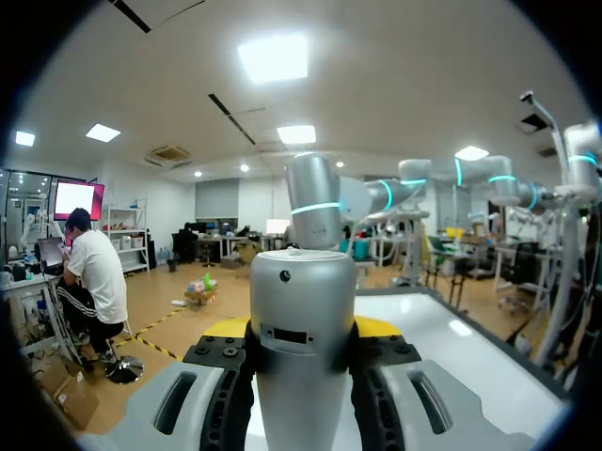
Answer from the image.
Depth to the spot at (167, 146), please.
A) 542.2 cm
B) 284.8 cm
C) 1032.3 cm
B

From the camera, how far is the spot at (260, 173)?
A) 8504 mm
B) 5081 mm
B

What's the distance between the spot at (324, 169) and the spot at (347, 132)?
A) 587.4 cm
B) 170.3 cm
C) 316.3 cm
C

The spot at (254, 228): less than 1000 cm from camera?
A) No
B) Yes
B

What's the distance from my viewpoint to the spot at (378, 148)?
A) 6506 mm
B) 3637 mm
B

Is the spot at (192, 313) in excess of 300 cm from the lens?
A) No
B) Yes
A

